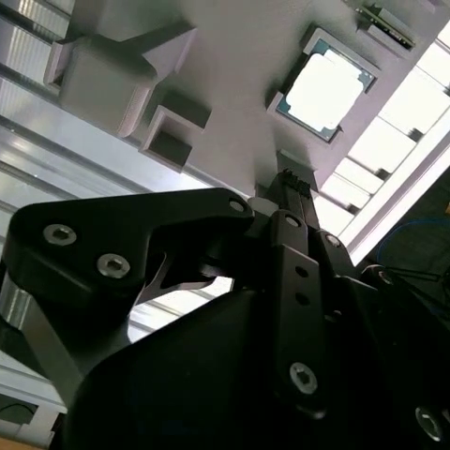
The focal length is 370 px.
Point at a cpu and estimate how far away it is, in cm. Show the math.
Position in the image: (325, 91)
Edges: (303, 125), (347, 58)
Size in the image = sqrt((347 - 303)^2 + (125 - 58)^2) = 80 px
Real size: about 5.3 cm
Depth = focal length * real size / size in the image = 370 * 5.3 / 80 = 24.5 cm
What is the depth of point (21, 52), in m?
0.263
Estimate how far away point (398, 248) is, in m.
1.344
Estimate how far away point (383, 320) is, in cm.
9.3
